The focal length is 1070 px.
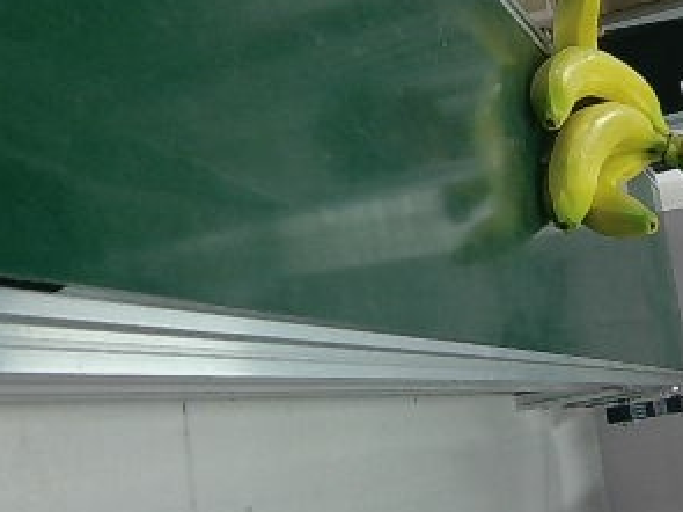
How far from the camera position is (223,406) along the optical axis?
0.716 meters

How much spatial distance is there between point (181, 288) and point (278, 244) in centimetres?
6.7

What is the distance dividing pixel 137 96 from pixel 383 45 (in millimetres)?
223

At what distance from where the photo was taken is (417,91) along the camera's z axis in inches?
21.26

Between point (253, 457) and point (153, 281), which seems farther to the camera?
point (253, 457)

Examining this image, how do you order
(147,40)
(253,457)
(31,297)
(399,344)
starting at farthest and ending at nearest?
(253,457), (399,344), (147,40), (31,297)

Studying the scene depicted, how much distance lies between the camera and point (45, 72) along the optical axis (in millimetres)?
260

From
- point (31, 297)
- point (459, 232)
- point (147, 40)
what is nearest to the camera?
point (31, 297)

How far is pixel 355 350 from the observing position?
0.411 metres

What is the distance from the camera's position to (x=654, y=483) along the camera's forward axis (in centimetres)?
168.8

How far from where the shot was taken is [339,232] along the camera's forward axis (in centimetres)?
41.2

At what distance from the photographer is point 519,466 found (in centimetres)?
129.3

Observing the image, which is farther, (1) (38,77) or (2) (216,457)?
(2) (216,457)

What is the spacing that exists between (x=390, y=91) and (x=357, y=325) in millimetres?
135

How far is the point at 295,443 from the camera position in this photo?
0.794 metres

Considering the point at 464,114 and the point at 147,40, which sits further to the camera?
the point at 464,114

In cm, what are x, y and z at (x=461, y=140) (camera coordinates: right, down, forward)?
(6.9, -6.7, 61.1)

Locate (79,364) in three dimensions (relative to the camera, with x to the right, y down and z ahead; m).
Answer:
(-0.060, 0.025, 0.260)

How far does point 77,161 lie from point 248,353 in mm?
92

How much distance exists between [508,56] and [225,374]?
1.676 feet

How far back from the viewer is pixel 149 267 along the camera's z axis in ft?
0.946

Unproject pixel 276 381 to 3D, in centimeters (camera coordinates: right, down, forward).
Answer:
(-2.1, 4.1, 35.7)

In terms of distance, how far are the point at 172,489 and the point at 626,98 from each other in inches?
21.08
